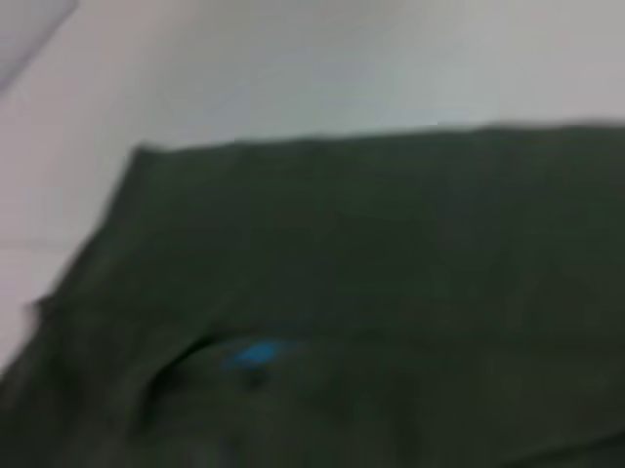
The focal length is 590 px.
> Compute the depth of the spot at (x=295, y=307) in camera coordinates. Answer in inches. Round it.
Around 16 inches
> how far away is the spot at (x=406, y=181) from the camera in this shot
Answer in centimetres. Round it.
Around 43 centimetres
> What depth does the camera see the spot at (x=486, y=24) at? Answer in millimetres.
Around 517 millimetres
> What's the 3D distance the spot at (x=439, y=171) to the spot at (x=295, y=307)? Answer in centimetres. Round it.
Around 14 centimetres
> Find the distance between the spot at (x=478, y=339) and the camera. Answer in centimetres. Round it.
Around 32 centimetres
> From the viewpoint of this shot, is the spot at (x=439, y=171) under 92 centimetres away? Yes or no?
Yes
